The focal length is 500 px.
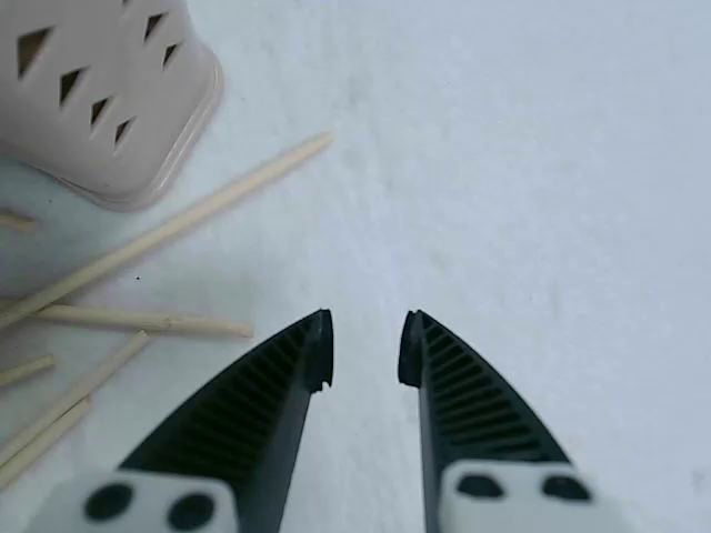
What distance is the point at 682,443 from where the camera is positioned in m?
0.209

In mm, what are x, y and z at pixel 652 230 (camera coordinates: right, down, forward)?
(123, -16, 216)

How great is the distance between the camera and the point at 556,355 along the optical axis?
0.207 metres

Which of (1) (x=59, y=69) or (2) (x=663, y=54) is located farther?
(2) (x=663, y=54)

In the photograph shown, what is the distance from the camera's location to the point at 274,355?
0.379 ft

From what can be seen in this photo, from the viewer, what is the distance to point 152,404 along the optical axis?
18.8 cm

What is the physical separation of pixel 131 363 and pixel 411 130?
14.3 cm

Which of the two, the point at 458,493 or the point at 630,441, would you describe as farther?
the point at 630,441

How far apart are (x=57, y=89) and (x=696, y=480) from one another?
261 mm

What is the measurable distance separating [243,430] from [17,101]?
3.25 inches

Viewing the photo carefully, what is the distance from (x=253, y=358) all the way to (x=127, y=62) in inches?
3.38

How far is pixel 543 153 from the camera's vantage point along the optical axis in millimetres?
214

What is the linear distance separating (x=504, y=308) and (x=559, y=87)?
9.8 centimetres

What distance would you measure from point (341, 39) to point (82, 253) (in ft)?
0.435

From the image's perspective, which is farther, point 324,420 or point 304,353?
point 324,420

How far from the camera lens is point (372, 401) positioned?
19.7cm

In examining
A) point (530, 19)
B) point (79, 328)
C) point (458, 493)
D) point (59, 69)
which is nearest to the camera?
point (458, 493)

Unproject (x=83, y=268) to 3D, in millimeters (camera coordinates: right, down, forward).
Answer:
(-105, 0, 188)

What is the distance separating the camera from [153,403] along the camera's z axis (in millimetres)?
188

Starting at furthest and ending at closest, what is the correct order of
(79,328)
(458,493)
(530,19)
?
1. (530,19)
2. (79,328)
3. (458,493)

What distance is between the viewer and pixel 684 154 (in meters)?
0.220

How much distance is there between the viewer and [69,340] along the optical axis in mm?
186

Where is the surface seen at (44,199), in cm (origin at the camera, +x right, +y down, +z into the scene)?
(-12.1, -2.5, 18.9)
